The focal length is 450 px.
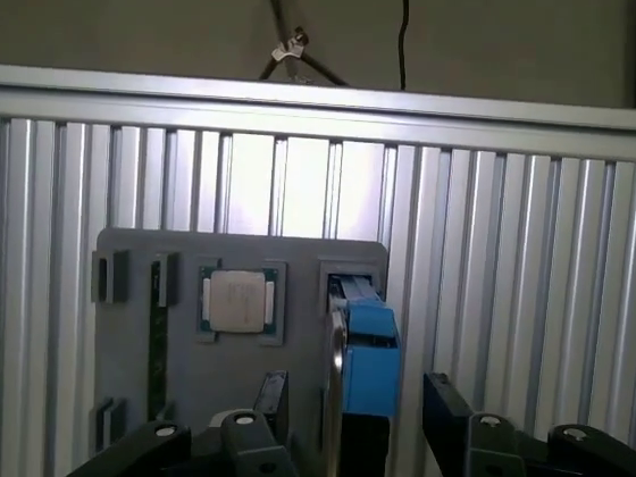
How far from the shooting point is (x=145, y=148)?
323 mm

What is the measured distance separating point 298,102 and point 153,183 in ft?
0.39

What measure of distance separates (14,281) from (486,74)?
1102mm

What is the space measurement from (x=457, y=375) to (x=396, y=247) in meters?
0.10

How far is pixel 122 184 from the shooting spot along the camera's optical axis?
1.056 ft

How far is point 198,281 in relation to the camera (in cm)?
30.8

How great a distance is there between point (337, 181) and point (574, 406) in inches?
9.51

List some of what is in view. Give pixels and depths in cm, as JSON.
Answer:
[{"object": "disk", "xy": [366, 362], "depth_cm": 16.8}]

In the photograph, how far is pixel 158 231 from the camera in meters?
0.31

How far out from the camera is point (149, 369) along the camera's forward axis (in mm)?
294

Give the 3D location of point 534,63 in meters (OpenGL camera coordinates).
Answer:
(0.536, 0.435, -1.112)

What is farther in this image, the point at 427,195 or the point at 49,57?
the point at 49,57

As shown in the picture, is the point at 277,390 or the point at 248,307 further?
the point at 248,307

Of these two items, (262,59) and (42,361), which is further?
(262,59)

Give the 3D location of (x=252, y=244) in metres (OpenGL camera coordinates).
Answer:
(-0.045, -0.004, -0.313)

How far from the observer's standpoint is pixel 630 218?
0.33m

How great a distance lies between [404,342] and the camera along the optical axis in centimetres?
32.6

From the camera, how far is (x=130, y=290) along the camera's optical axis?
31.3 centimetres
